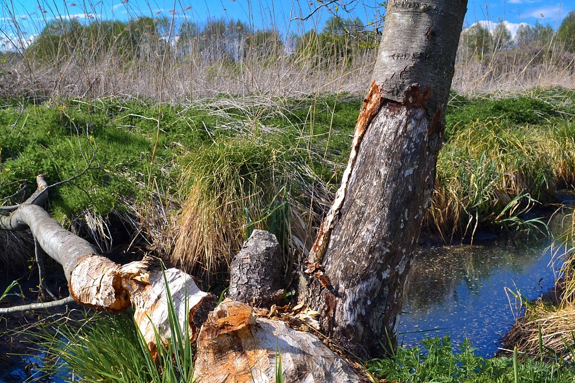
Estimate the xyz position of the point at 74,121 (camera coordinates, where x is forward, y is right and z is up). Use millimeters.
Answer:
(6662, -2703, 883)

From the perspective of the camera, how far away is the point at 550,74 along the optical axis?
14918 millimetres

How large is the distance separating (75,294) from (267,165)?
8.65 ft

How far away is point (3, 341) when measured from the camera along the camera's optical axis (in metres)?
4.04

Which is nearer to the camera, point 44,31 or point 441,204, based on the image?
point 441,204

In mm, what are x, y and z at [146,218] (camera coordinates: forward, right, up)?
(5175, -1366, -267)

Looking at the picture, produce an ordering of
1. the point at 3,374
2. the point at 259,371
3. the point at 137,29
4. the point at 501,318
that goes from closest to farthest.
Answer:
1. the point at 259,371
2. the point at 3,374
3. the point at 501,318
4. the point at 137,29

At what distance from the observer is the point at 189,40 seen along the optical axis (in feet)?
29.3

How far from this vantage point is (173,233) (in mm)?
5060

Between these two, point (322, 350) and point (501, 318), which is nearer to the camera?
point (322, 350)

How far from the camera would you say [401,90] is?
8.75 feet

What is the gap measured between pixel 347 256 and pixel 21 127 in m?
4.99

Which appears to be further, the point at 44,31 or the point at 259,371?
the point at 44,31

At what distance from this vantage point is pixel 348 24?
12.1 ft

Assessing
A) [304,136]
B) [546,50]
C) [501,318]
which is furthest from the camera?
[546,50]

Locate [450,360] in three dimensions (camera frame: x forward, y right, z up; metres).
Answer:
(2.48, 0.71, -0.74)

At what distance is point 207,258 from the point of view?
15.7 ft

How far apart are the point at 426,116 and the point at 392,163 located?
281 millimetres

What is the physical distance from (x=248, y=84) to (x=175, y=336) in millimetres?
6100

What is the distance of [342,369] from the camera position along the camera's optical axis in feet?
7.77

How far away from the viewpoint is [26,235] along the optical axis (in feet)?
15.7

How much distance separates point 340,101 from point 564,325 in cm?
554

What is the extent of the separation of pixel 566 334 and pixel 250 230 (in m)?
2.50
